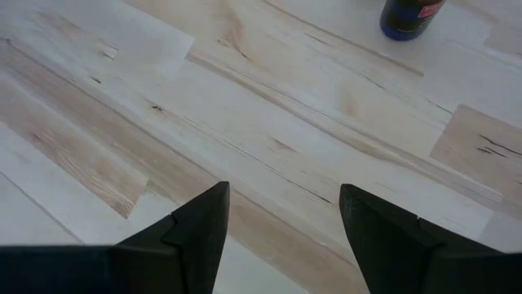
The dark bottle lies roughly 0.146 m from the fingertips.
